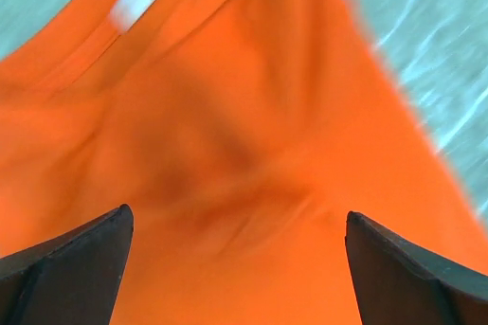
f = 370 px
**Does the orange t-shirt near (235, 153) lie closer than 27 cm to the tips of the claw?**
Yes

